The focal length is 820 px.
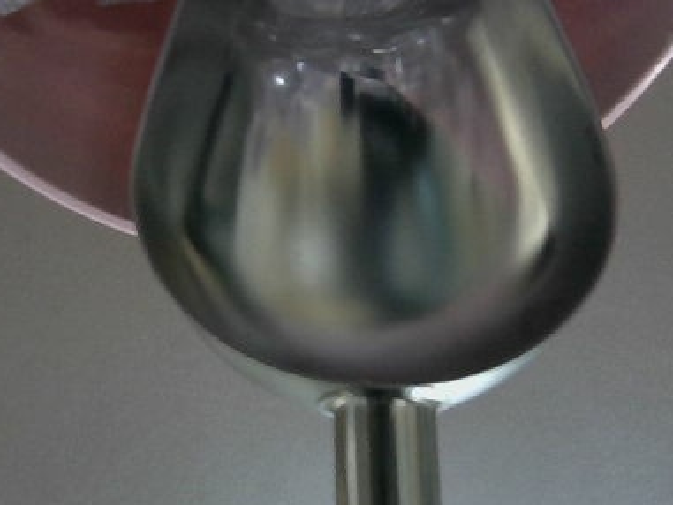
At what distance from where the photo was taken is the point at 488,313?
0.438ft

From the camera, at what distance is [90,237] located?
29.1cm

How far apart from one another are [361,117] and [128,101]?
0.293 feet

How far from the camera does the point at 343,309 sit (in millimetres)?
133

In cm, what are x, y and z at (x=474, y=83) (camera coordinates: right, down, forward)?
(2.5, -3.0, 14.9)

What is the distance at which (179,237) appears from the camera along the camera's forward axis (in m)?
0.145

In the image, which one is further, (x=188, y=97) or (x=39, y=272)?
(x=39, y=272)

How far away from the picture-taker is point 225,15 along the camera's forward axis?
16.3cm

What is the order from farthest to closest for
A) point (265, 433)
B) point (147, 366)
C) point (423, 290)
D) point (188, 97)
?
point (265, 433), point (147, 366), point (188, 97), point (423, 290)

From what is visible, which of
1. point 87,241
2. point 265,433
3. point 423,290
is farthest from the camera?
point 265,433

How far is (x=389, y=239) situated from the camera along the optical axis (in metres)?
0.137

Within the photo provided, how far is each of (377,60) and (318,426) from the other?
9.16 inches

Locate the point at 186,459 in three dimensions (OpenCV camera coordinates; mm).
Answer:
(-65, 90, 350)

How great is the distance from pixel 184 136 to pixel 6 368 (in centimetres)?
19.8

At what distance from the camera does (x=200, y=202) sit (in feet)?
0.479

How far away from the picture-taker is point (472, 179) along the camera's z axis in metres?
0.141

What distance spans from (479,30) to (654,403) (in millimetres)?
287

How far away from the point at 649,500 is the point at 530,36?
34.2 centimetres

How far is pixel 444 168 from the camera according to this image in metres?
0.142

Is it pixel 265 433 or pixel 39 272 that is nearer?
pixel 39 272

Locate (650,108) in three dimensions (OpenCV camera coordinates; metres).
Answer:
(0.117, -0.054, 0.309)

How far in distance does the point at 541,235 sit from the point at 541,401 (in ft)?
0.823

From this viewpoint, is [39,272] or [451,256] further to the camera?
[39,272]
